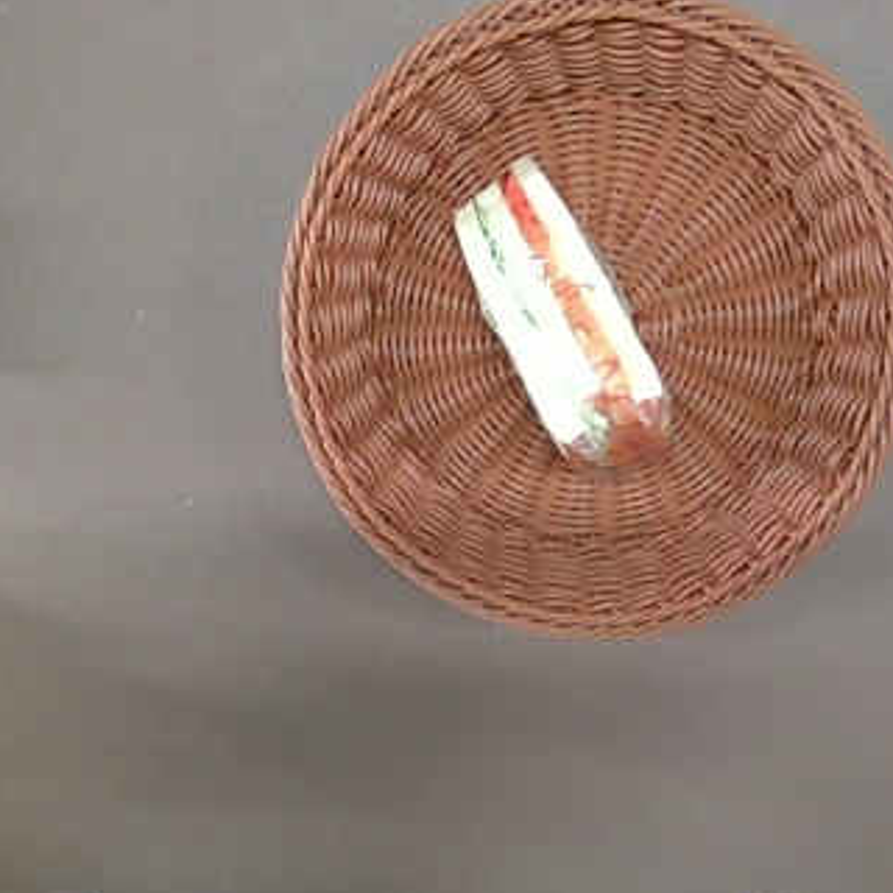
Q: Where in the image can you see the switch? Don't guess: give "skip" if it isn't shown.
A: skip
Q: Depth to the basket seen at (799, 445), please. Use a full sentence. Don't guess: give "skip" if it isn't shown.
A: The basket seen at (799, 445) lies at roughly 0.533 m from the camera.
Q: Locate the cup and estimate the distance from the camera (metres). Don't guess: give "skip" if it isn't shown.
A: skip
